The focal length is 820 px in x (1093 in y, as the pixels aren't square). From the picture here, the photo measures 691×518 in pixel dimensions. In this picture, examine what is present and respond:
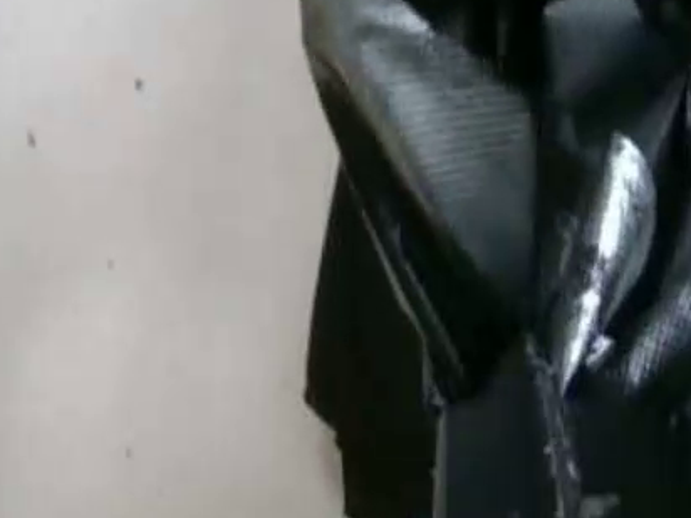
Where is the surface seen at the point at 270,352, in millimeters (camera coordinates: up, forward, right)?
(-27, 311, -26)

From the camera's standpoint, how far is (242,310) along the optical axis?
31.4 centimetres

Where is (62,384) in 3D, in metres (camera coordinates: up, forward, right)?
(-0.044, 0.395, -0.125)

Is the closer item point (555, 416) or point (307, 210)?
point (555, 416)

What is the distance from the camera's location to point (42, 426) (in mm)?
413

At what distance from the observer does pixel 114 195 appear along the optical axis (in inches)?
13.38

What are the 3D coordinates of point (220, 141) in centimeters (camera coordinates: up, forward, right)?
(3.0, 30.0, -4.2)

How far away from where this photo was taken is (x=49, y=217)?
1.209ft

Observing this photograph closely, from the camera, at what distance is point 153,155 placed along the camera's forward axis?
0.321m

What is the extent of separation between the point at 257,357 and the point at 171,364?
0.047 meters

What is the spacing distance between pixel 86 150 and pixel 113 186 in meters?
0.016

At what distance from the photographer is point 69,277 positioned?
370 mm

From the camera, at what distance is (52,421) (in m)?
0.406

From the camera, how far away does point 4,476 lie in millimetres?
445

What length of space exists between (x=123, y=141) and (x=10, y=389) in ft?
0.469

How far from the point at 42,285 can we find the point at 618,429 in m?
0.318

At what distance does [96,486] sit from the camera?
400 millimetres

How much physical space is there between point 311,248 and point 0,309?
18.9cm
